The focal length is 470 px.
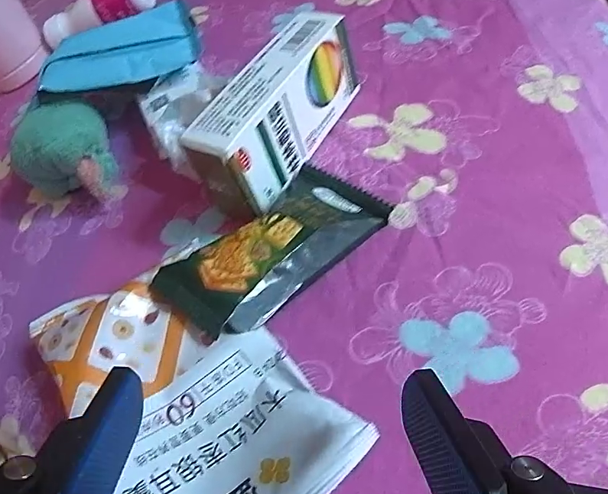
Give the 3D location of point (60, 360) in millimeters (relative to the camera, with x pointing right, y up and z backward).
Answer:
(-92, -44, -158)

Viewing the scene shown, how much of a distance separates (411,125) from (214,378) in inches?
6.09

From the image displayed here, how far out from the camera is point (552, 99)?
221 mm

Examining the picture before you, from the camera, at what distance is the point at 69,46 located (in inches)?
10.24

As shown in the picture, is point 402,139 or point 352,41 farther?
point 352,41

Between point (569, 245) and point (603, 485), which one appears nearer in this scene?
point (603, 485)

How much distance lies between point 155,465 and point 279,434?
0.143 feet

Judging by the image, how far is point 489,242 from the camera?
18.5 cm

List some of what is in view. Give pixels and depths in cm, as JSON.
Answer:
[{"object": "white box", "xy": [278, 107], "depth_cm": 19.5}, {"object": "white wrapper", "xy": [251, 461], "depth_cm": 14.5}, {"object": "orange-white snack bag", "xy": [115, 343], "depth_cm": 16.5}, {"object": "dark green wrapper", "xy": [272, 262], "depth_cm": 16.8}]

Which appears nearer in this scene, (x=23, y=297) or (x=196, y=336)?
(x=196, y=336)

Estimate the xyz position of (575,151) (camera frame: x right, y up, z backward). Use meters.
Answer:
(0.134, 0.046, -0.200)

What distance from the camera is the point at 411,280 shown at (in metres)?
0.184

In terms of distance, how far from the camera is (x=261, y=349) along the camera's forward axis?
0.551ft

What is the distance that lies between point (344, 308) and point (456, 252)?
0.169 feet

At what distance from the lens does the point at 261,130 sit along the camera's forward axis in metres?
0.190

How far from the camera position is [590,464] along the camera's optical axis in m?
0.128

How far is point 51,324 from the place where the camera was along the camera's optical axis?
18.2 centimetres

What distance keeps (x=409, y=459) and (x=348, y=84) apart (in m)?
0.184
